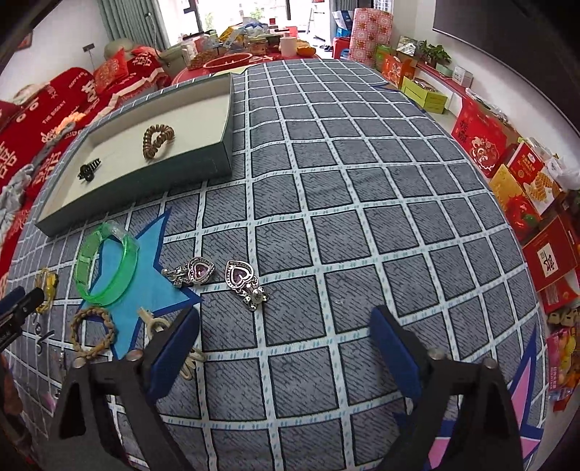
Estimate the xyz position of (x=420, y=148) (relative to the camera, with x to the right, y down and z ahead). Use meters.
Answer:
(0.146, -0.106, 0.188)

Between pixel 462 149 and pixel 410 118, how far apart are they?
0.078 metres

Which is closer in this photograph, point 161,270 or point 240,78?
point 161,270

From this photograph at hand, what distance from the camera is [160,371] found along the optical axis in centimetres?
6.4

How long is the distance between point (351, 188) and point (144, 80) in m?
2.113

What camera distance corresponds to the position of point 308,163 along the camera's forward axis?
0.181 meters

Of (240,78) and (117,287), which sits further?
(240,78)

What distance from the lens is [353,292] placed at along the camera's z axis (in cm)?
12.7

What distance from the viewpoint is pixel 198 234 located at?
155 millimetres

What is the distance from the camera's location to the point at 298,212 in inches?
6.22

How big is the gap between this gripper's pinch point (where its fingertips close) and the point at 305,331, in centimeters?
1.8

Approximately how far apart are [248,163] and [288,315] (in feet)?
0.443

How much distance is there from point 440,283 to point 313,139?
169 mm

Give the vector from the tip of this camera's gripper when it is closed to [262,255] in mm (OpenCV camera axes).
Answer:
(-15, -31, 13)

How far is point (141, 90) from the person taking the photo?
119.3cm

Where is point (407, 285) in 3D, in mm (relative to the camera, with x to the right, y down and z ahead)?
(79, 24, 125)

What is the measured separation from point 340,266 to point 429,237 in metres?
0.075

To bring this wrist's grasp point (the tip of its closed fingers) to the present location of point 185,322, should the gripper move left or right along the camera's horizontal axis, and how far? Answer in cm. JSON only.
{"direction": "left", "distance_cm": 4.7}

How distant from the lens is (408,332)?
8.0cm

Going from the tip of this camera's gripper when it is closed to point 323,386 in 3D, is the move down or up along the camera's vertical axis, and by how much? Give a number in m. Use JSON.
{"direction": "down", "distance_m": 0.038}

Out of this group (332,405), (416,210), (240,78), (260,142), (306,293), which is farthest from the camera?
(240,78)

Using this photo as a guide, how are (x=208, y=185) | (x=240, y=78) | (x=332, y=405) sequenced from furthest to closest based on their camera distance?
(x=240, y=78)
(x=208, y=185)
(x=332, y=405)

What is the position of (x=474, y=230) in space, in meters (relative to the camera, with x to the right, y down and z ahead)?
(0.162, -0.015, 0.138)

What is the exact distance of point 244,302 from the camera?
129mm

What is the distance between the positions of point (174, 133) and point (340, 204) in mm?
209

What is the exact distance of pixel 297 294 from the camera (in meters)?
0.129

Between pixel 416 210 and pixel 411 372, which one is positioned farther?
pixel 416 210
